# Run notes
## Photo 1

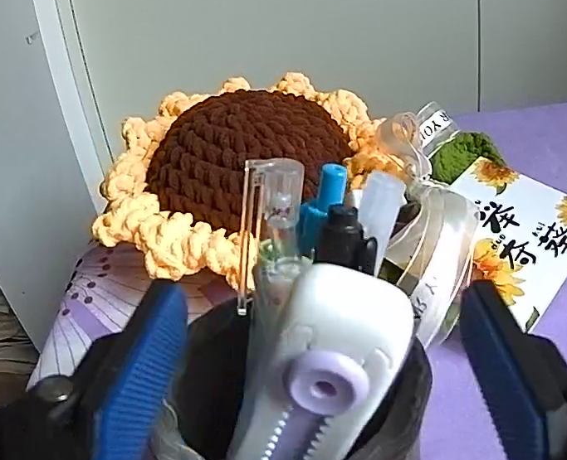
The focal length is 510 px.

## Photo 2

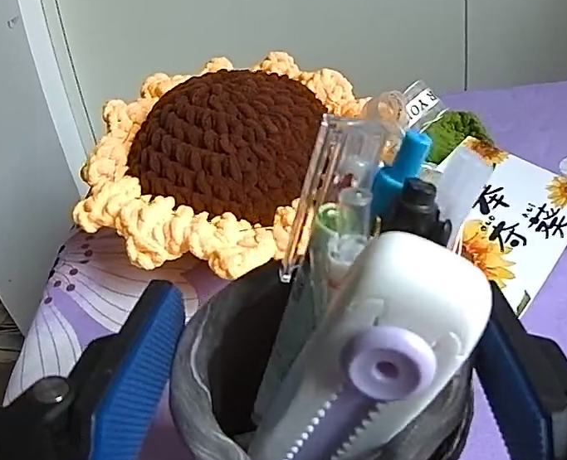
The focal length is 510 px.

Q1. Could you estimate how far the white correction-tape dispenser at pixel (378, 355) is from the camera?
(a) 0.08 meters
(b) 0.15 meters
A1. (a) 0.08 meters

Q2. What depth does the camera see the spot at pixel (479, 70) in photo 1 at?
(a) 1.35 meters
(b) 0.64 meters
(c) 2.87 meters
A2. (b) 0.64 meters

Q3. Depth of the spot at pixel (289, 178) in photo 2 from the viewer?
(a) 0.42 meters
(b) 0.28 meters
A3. (b) 0.28 meters

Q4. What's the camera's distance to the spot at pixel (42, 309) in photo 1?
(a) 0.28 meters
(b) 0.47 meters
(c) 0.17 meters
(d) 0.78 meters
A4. (d) 0.78 meters

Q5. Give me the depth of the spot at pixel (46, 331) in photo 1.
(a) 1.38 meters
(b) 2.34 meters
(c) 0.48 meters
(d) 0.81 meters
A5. (d) 0.81 meters

